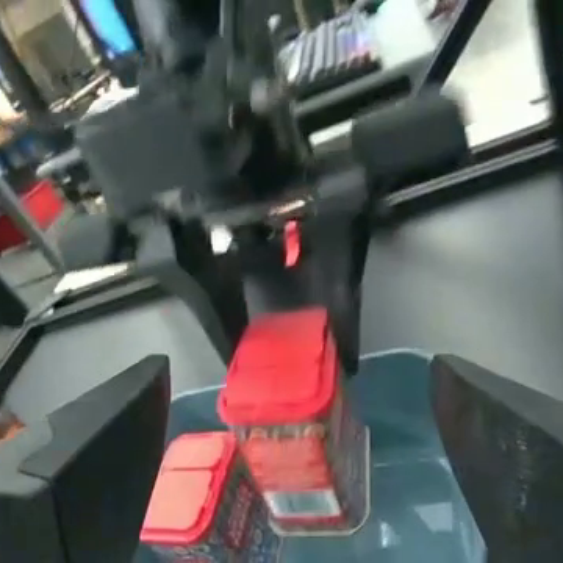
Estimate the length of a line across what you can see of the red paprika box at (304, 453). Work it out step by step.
Real span ~ 9.9 cm
Edge pixels: (257, 319), (331, 531)
Span in pixels = sqrt((331 - 257)**2 + (531 - 319)**2) = 225 px
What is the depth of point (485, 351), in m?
0.37
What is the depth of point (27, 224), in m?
2.87
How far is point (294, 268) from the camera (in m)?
0.57
